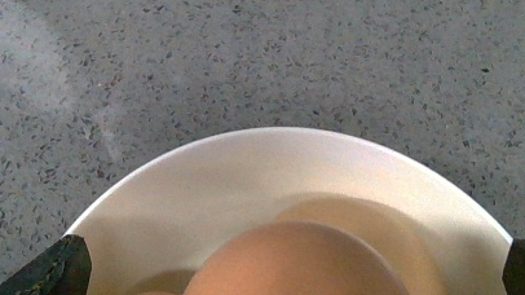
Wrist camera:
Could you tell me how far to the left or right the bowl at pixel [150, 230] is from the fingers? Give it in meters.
Left 0.032 m.
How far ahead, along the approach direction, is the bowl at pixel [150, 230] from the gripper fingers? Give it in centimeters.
2.7 cm.
